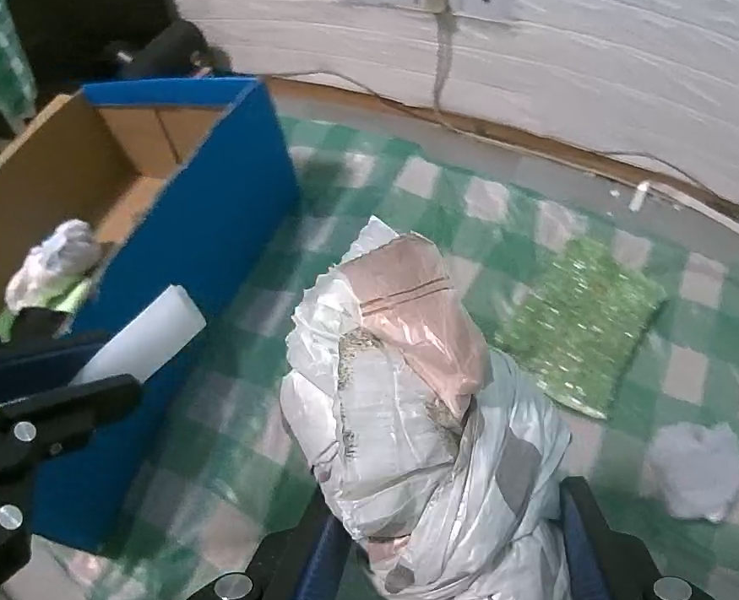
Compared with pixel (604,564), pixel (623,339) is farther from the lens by 22.1 cm.
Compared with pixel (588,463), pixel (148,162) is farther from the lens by 18.8 cm.
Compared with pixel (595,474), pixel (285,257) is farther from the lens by 10.3 cm.
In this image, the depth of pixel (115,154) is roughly 46.8 cm.
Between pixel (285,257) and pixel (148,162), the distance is 20.6 cm.
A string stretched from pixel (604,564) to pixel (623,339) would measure 25.1 cm.
